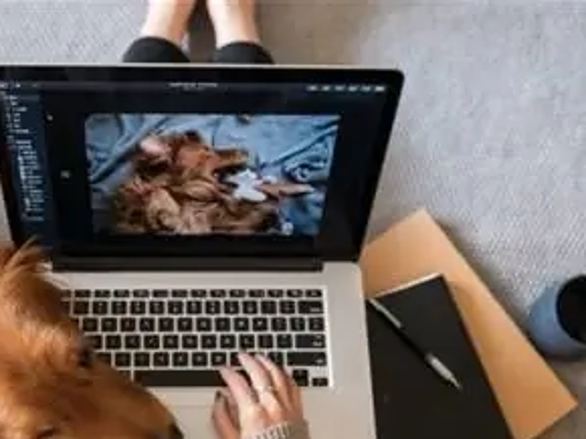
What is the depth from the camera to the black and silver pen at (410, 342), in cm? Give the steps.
Opposite edges: (367, 298), (461, 389)
Physical span across the line of sight ≈ 17.6 cm
Span in pixels = √((461 − 367)² + (389 − 298)²) = 131 px
Focal length ≈ 1040 px
Depth = focal length × physical span / span in pixels = 1040 × 17.6 / 131 = 139.7 cm
